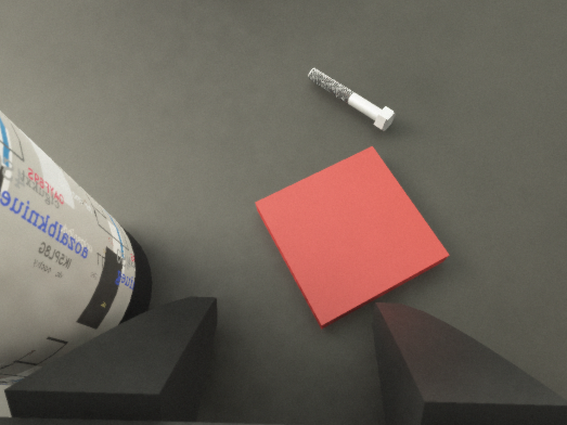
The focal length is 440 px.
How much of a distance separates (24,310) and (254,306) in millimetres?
67

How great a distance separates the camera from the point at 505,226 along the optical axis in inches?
5.75

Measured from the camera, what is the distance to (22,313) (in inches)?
3.54

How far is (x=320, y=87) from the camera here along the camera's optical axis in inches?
6.90

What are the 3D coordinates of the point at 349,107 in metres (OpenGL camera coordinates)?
(0.026, 0.041, -0.170)

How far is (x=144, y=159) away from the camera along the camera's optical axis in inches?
6.55

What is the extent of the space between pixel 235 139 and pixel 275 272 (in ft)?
0.180

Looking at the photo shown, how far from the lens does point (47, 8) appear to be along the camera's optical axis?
7.98 inches

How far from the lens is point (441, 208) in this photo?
0.493 feet

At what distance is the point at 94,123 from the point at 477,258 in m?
0.150

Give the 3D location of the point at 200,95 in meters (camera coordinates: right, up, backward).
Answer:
(-0.033, 0.047, -0.177)

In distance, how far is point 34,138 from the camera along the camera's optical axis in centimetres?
17.3

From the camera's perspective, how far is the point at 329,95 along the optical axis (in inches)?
6.82

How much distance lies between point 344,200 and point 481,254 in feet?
0.162
